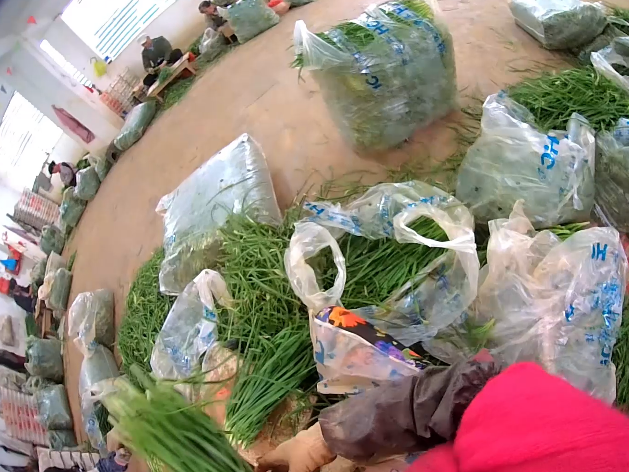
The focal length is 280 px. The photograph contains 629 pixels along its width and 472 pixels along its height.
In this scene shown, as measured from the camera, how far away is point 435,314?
66.6 centimetres

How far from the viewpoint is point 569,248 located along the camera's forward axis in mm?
506

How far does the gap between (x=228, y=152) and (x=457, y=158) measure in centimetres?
102.1

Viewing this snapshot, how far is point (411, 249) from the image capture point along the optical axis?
809 mm

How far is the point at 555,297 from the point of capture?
525 mm

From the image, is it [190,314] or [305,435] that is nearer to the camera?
[305,435]

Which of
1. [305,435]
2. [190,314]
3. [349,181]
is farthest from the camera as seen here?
[349,181]

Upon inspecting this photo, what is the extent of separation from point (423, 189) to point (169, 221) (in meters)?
1.103

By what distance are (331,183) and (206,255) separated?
2.070ft

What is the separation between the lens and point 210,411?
2.406 ft

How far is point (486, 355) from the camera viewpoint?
450mm

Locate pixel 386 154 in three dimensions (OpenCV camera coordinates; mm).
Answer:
(314, -366, 1201)

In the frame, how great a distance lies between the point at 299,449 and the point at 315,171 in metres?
1.206

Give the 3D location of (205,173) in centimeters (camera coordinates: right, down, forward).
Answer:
(-50.6, -28.7, 121.9)

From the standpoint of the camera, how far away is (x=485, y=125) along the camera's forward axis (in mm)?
734

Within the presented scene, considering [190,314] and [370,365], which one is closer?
[370,365]

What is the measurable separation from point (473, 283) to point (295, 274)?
1.487 feet

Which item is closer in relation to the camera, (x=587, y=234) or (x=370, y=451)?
(x=370, y=451)

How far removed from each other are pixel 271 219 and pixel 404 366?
0.784 m

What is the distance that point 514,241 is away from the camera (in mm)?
501

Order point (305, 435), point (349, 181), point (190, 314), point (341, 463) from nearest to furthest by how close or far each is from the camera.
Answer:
point (305, 435) < point (341, 463) < point (190, 314) < point (349, 181)

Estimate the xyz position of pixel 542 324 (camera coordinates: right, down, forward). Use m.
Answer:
(0.586, 0.228, 0.532)

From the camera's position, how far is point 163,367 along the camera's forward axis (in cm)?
92.5
